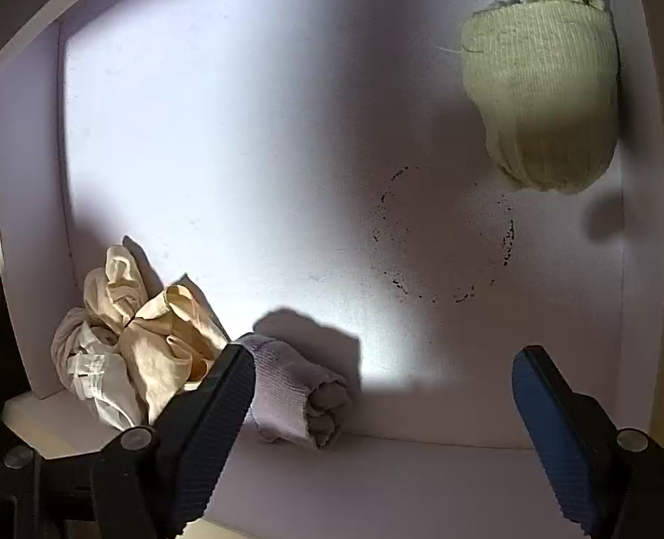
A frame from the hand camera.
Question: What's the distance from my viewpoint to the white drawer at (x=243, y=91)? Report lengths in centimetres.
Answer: ~23.6 centimetres

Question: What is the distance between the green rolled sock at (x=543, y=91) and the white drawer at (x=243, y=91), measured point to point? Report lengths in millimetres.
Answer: ~173 millimetres

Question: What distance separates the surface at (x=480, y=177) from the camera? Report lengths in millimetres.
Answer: ~192 millimetres

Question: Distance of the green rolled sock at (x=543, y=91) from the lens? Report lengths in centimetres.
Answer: ~12.0 centimetres

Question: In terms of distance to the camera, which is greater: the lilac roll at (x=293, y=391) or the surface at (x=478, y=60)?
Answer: The lilac roll at (x=293, y=391)

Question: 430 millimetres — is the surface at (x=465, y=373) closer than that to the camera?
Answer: Yes

